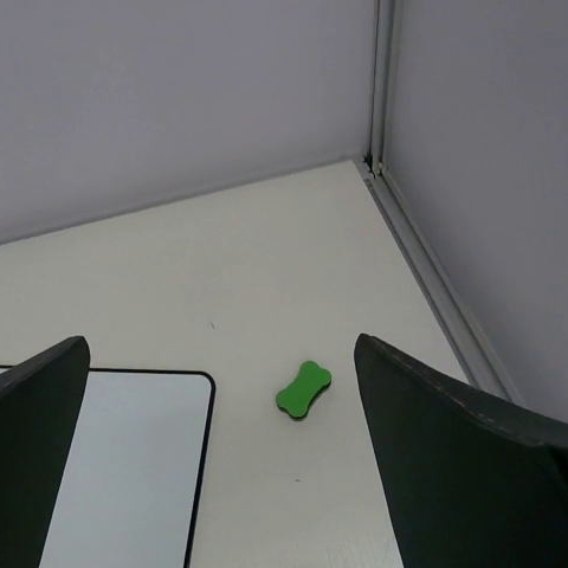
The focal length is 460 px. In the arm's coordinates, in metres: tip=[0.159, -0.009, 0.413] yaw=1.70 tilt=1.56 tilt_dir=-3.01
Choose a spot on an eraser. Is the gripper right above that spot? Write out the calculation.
Eraser: pixel (303, 389)
Going straight down, the gripper lands at: (300, 556)
Error right in the picture ≈ 0.020 m
Error up in the picture ≈ 0.178 m
Picture right, in the arm's axes = (cos(yaw), sin(yaw)) = (cos(1.70), sin(1.70)) = (-0.129, 0.992)
Picture up, in the arm's axes = (-sin(yaw), cos(yaw)) = (-0.992, -0.129)
Move = error right × picture right + error up × picture up = 0.020 × (-0.129, 0.992) + 0.178 × (-0.992, -0.129) = (-0.179, -0.003) m
Goal = tip + move = (0.159, -0.009) + (-0.179, -0.003) = (-0.020, -0.012) m
Length of the move = √((-0.179)² + (-0.003)²) = 0.179 m
Lined up (within 0.02 m)? 0.179 ≥ 0.02, so no
